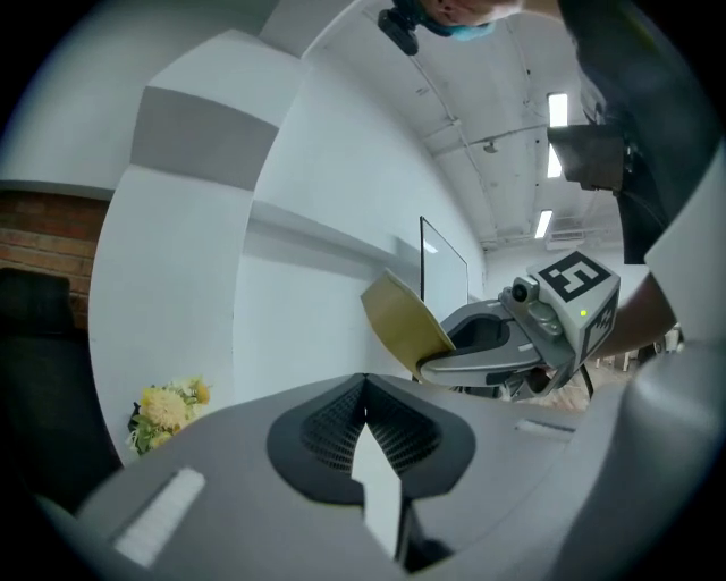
How far off is the point at (328, 230) from whoever took this picture?
1. 661 millimetres
2. 1364 millimetres
1
Estimate the distance from the camera to the point at (328, 359).
1. 3511 millimetres
2. 1651 millimetres
3. 365 millimetres
4. 776 millimetres
4
What depth does the camera see the point at (504, 242) at?
1. 1948 millimetres
2. 1137 millimetres
3. 3338 millimetres
4. 5719 millimetres
3
Need the camera-distance difference: the point at (337, 333) minus the point at (273, 376).
1. 69 millimetres
2. 229 millimetres
3. 38 millimetres
4. 126 millimetres
2
Distance of the point at (353, 177) from the lens?
1. 366 millimetres
2. 1448 millimetres
3. 728 millimetres
4. 184 millimetres
3
Depth to the point at (271, 346), please.
1. 593 millimetres
2. 914 millimetres
3. 1407 millimetres
1
Measure the point at (337, 333) to the point at (328, 359), straight line.
1. 63 millimetres
2. 133 millimetres
2
